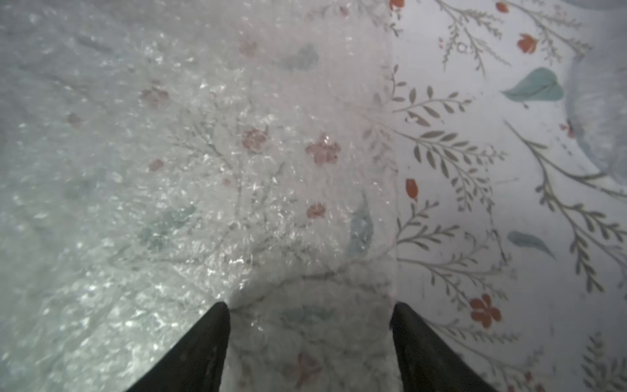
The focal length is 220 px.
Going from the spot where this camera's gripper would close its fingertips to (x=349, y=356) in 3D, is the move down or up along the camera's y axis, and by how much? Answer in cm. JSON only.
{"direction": "down", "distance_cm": 1.9}

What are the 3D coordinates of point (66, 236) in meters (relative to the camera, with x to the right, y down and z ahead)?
(-0.118, 0.020, 0.105)

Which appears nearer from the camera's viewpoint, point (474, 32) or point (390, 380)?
point (390, 380)

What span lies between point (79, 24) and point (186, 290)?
0.15 m

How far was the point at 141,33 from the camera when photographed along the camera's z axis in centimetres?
12.2

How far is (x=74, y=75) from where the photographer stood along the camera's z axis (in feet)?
0.39

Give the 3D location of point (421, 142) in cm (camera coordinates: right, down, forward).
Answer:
(5.8, -2.4, 11.5)

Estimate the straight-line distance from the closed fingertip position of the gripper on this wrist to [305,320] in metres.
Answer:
0.009

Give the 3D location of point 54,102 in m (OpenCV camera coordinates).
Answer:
(-0.136, -0.044, 0.115)

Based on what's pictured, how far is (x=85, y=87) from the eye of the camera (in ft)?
0.38

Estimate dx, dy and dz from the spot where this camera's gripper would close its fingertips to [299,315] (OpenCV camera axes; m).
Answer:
(-0.006, 0.003, 0.007)

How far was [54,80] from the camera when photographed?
0.12 meters

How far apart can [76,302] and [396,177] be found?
16.2 centimetres

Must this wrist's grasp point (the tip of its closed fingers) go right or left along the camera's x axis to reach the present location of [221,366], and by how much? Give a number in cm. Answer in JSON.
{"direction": "left", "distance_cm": 3.7}

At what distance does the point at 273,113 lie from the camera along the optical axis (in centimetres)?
11.6

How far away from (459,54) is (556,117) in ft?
0.20

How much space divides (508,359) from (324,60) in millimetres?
164

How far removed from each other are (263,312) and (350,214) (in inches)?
2.36

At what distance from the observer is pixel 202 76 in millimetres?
119

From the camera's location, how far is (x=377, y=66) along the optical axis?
12.1cm

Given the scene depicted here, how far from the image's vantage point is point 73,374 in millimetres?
97

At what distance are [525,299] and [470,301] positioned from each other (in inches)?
1.05

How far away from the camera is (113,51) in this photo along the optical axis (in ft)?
0.40

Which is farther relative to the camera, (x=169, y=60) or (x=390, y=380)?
(x=169, y=60)
